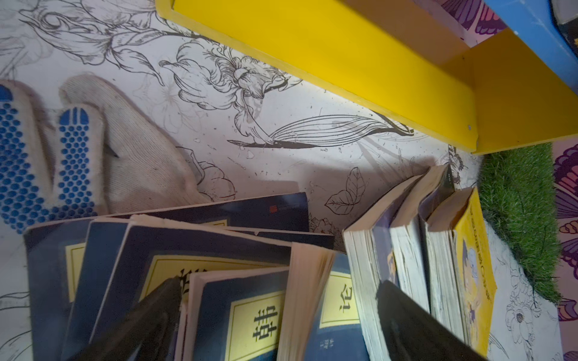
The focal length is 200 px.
1. Which way is the blue-dotted glove from the fingertips, left or right, and how far? Use a full sentence.
Laterally, the blue-dotted glove lies away from the gripper tips by 14.3 centimeters left.
2. Is moving up or moving down in the wrist cam view what aims the gripper at the blue-dotted glove? Use a full sentence.
In the wrist camera frame, the gripper points at the blue-dotted glove by going up.
3. How far forward must the end effector still travel before its fingertips draw even with the blue-dotted glove? Use a full sentence.
Looking down the gripper's axis, the fingertips are behind the blue-dotted glove by 4.3 centimeters.
